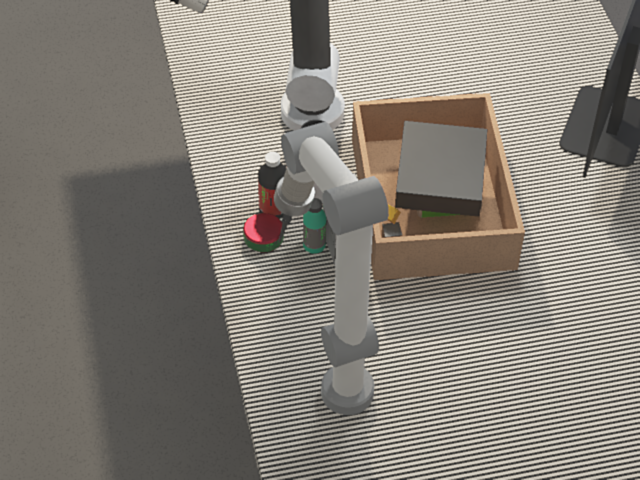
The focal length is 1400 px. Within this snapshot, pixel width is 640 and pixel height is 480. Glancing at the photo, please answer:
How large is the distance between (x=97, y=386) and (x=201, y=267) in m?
0.461

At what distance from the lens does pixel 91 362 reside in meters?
3.628

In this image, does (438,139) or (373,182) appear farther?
(438,139)

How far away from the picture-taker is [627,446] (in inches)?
103.58

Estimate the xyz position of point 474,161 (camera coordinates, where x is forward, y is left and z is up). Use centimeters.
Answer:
(290.8, -32.0, 16.3)

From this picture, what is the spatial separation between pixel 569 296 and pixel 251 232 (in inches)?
26.17

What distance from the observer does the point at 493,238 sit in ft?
9.227

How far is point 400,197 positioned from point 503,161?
23.9 cm

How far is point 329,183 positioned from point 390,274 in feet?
1.877

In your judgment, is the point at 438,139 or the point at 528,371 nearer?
the point at 528,371

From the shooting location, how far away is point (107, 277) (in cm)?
380.7

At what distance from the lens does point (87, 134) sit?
13.617 ft

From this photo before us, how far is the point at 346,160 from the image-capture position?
3.093 m

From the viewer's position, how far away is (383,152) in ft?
10.188

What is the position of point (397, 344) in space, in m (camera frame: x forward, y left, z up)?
(2.776, -0.153, -0.206)

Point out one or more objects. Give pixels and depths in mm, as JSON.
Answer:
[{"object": "bottle", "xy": [314, 228], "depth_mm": 2860}, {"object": "can", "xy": [262, 232], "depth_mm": 2912}]

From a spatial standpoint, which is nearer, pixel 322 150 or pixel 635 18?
pixel 322 150

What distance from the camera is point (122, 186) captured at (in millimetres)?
4020
